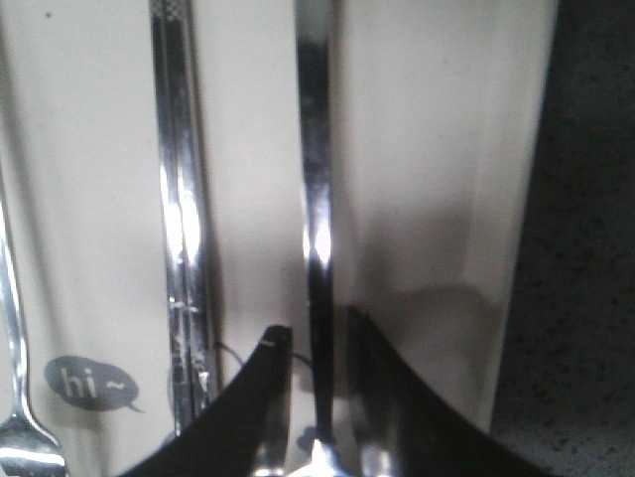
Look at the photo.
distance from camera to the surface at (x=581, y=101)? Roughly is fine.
4 in.

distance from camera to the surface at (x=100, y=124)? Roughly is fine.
5 in.

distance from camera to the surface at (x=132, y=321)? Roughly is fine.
6 in.

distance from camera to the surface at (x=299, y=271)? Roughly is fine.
5 in.

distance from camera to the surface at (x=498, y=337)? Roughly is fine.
5 in.

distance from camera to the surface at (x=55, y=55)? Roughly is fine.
5 in.

